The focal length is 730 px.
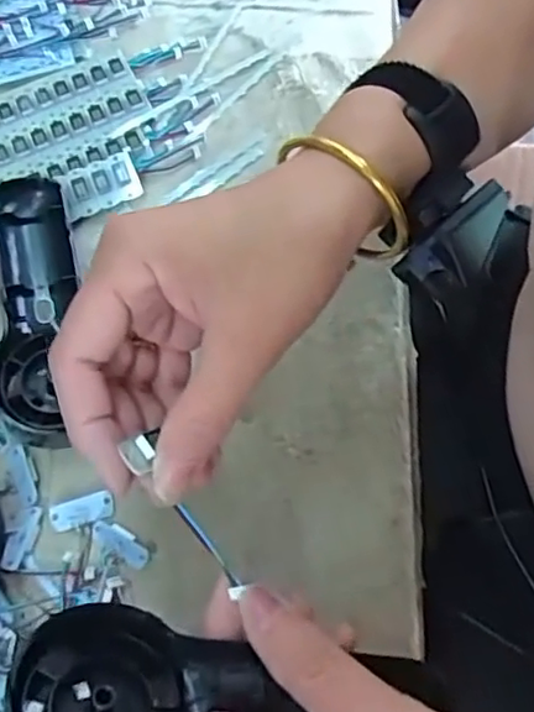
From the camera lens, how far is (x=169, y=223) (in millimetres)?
256

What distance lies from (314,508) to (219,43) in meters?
0.312

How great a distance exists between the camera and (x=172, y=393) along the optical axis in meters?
0.304

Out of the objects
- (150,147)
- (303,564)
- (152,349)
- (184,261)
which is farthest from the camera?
(150,147)

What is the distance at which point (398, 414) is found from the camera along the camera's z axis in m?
0.383

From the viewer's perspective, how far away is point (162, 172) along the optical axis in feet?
1.412

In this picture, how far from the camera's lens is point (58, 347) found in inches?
9.76

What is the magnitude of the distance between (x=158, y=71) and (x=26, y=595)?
0.324m

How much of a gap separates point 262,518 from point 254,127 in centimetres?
24.0

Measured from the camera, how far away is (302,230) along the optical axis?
0.846 feet

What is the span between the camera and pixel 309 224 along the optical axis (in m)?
0.259

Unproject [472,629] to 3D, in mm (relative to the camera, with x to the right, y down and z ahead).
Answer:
(119, 157, 458)

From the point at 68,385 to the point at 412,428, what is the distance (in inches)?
7.86

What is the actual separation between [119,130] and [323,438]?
224mm

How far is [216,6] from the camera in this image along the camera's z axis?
492mm

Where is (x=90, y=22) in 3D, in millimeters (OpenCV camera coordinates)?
(-116, -219, 454)

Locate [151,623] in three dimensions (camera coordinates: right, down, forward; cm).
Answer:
(-4.2, 9.4, 27.2)

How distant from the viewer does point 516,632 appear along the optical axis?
1.450 feet

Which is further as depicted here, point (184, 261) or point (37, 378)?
point (37, 378)

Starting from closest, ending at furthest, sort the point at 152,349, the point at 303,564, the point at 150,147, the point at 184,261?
the point at 184,261 < the point at 152,349 < the point at 303,564 < the point at 150,147

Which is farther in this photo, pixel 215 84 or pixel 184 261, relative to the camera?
pixel 215 84

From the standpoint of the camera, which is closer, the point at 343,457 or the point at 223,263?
the point at 223,263

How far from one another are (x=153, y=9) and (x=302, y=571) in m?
0.378
